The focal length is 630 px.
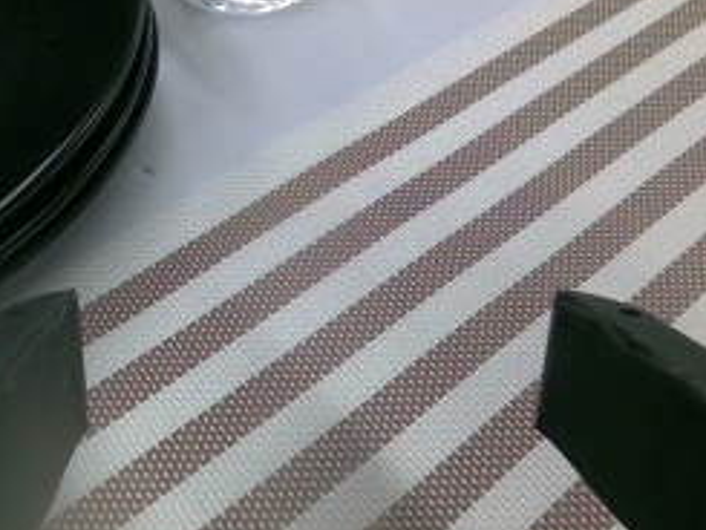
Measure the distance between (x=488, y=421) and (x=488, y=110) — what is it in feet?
0.362

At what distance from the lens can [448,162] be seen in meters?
0.207

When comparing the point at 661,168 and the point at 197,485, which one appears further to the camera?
the point at 661,168

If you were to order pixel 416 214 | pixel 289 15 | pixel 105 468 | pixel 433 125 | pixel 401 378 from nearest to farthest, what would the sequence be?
pixel 105 468 < pixel 401 378 < pixel 416 214 < pixel 433 125 < pixel 289 15

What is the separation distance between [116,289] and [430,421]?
0.091 m

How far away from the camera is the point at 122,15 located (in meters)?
0.180

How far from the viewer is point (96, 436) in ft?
0.476

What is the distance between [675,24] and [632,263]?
0.118 meters

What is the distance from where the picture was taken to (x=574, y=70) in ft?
0.775

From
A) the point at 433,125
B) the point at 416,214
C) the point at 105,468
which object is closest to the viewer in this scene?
the point at 105,468

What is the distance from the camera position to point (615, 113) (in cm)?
22.6

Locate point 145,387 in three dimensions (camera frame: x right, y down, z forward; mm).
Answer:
(-53, 31, 153)

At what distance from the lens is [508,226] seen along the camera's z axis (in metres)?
0.195

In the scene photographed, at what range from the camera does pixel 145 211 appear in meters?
0.184

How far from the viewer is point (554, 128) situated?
220 mm

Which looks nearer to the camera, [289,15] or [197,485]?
[197,485]

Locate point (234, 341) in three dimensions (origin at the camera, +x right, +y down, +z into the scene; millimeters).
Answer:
(-32, 20, 163)

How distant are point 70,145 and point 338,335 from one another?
0.270 feet

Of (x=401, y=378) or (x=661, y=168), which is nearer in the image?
(x=401, y=378)

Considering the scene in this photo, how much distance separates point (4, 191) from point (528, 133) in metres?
0.161

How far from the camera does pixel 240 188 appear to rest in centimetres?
19.2

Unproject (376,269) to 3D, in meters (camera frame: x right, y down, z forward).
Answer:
(0.006, 0.001, 0.181)

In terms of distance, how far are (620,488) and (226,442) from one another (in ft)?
0.303
